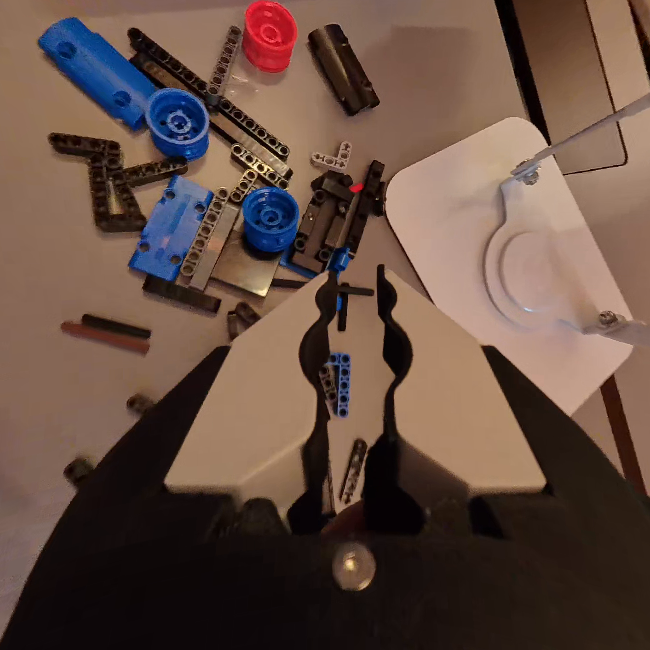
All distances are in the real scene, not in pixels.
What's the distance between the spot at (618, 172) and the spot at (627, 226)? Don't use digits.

five centimetres

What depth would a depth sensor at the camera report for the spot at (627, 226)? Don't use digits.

thirty-one centimetres

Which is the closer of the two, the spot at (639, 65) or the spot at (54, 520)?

the spot at (54, 520)

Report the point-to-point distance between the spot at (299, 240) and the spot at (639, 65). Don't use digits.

forty-one centimetres

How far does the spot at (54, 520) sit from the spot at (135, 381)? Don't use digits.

seven centimetres

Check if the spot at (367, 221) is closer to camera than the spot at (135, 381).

no

